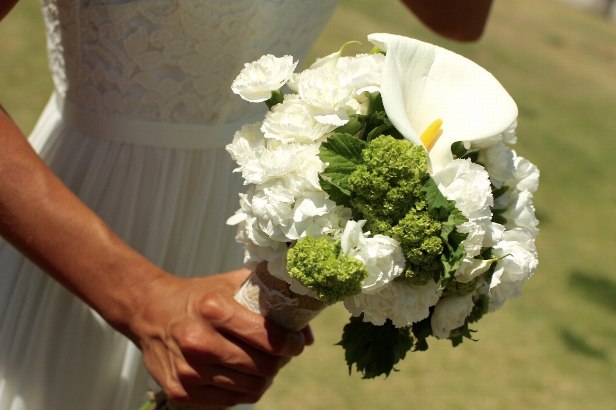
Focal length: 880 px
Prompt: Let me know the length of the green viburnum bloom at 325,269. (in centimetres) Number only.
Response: 5.1

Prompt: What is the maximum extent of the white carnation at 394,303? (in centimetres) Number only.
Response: 6.3

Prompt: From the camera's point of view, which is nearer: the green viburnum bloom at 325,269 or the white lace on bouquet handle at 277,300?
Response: green viburnum bloom

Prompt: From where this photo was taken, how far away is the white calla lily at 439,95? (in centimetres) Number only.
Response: 61.3

